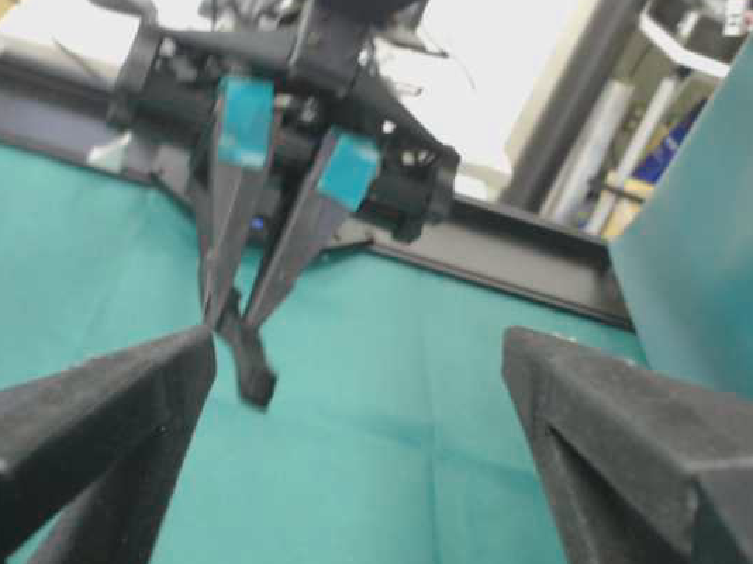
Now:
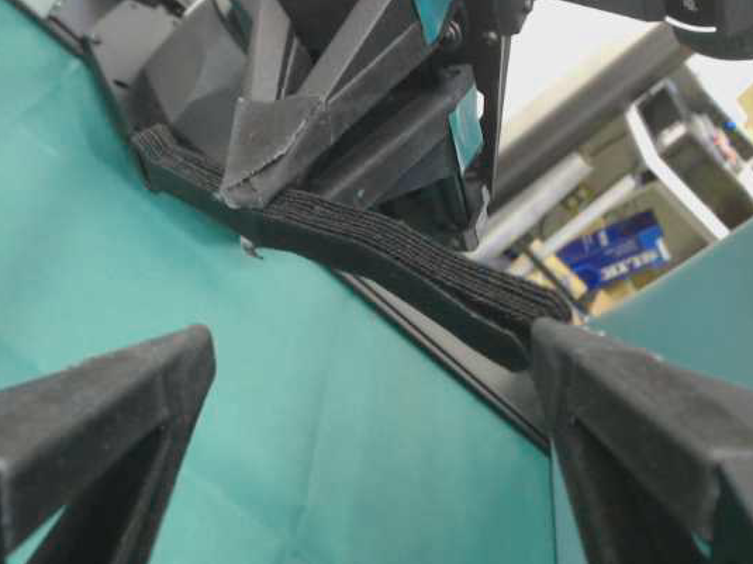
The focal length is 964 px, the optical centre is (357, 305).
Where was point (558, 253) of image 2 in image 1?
[634, 175]
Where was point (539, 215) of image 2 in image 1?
[605, 149]
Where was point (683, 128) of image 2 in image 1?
[695, 14]
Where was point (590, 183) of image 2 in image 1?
[640, 100]
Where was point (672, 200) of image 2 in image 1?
[715, 81]
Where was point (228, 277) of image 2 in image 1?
[319, 293]
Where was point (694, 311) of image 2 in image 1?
[706, 164]
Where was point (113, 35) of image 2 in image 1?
[169, 163]
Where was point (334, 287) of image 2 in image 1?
[407, 271]
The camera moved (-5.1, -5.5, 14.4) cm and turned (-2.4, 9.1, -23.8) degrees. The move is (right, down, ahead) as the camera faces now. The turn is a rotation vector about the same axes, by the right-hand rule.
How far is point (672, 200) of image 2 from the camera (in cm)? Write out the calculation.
Same point in image 1: (715, 81)
Lens distortion: small
With the camera's turn undone = (715, 81) rotated by (2.4, -9.1, 23.8) degrees = (619, 178)
Disparity in x = 619 - 672 = -53 px
Pixels from centre = 619 - 357 = 262 px
Depth = (focal length * move right - pixels from centre * move ahead) / disparity = (964 * (-5.1) - 262 * 14.4) / (-53) = (-4916.4 - 3772.8) / (-53) = -8689.2 / (-53) = 163.9 cm
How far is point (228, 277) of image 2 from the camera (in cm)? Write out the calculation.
Same point in image 1: (319, 293)
Lens distortion: small
With the camera's turn undone = (319, 293) rotated by (2.4, -9.1, 23.8) degrees = (184, 207)
Disparity in y = 207 - 277 = -70 px
Pixels from centre = 207 - 305 = -98 px
Depth = (focal length * move down - pixels from centre * move ahead) / disparity = (964 * (-5.5) - (-98) * 14.4) / (-70) = (-5302 - (-1411.2)) / (-70) = -3890.8 / (-70) = 55.6 cm
